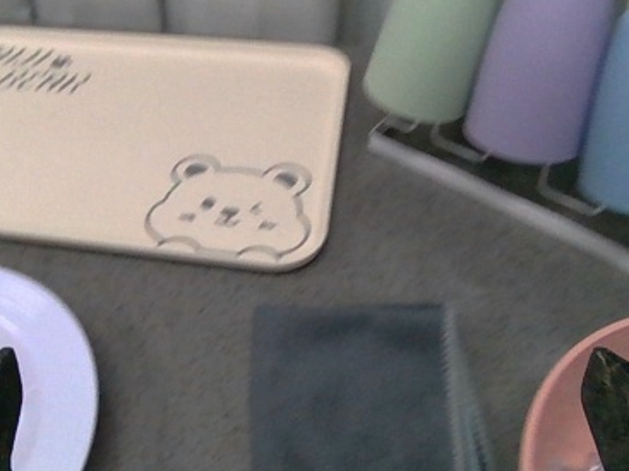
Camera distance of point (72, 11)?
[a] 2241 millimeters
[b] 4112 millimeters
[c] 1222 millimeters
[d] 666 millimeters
[d]
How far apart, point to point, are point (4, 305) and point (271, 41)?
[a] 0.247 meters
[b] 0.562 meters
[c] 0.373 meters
[c]
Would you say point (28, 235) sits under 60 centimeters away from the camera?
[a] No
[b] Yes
[b]
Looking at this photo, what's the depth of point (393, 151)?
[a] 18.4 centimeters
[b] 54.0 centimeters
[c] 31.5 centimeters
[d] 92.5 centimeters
[b]
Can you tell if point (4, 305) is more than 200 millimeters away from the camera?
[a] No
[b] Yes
[b]
